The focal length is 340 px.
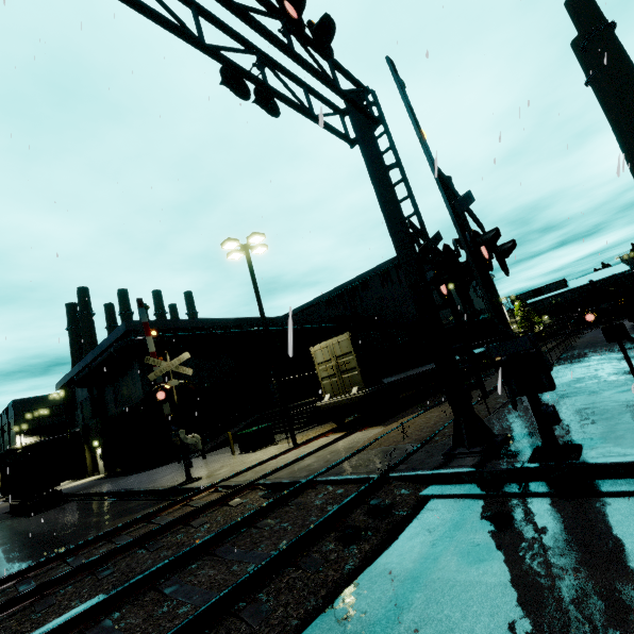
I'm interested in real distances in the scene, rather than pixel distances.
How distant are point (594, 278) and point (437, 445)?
80.0m

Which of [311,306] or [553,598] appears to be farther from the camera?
[311,306]

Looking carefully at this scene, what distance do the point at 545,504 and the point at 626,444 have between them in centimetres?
178

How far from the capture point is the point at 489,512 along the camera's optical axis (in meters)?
4.79

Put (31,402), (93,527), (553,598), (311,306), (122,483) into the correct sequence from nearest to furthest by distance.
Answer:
(553,598) < (93,527) < (122,483) < (311,306) < (31,402)

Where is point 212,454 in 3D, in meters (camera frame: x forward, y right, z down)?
(21.86, -6.73, 8.87)

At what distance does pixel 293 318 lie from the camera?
38.0 meters

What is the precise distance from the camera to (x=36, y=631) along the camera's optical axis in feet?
16.8

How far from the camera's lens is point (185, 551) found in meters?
5.66

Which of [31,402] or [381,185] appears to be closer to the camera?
[381,185]

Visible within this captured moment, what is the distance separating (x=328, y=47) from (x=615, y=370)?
1485 cm

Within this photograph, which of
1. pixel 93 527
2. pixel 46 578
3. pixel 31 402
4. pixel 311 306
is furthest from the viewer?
pixel 31 402

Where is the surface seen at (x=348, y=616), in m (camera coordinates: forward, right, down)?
(3.48, 0.32, 3.08)

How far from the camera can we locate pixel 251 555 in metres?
5.33

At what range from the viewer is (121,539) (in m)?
8.28

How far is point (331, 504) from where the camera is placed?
655cm

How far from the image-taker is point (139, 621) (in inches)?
172

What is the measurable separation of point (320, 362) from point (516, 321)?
66804 millimetres

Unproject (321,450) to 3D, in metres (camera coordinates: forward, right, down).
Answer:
(11.90, 0.17, 4.69)

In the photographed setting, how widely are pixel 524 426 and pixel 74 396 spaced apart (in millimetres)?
43301

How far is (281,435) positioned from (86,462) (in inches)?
987

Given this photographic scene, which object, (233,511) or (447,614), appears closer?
(447,614)

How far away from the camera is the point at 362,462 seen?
8602 millimetres
